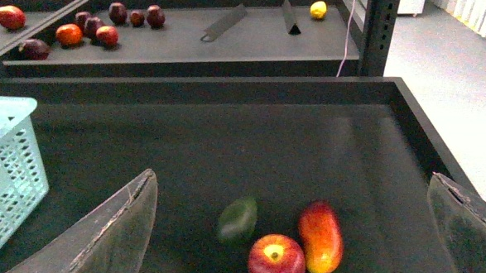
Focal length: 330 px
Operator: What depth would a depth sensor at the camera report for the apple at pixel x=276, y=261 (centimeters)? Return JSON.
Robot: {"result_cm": 44}
